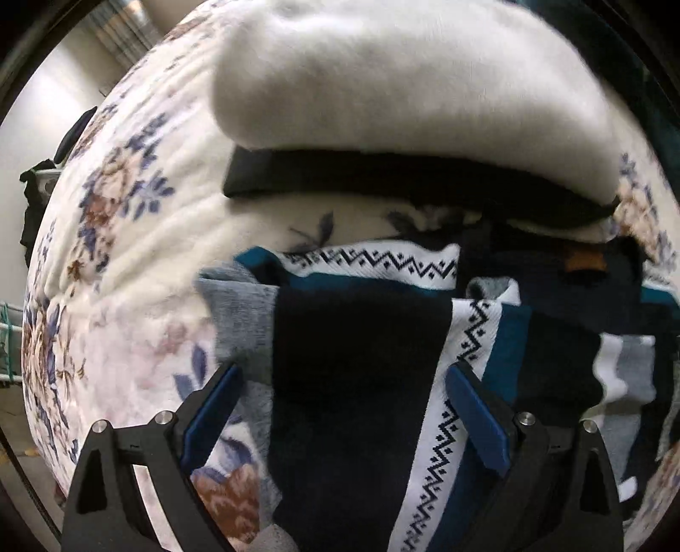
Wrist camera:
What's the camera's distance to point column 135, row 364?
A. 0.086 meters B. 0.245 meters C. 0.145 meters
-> C
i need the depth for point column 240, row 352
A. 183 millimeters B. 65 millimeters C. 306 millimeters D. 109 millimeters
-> D
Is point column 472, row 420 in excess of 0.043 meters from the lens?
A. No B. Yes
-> B
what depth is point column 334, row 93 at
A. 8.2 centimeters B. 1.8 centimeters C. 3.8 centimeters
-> A
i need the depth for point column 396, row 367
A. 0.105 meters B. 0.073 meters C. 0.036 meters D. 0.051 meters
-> A
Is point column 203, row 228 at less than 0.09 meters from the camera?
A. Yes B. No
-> B
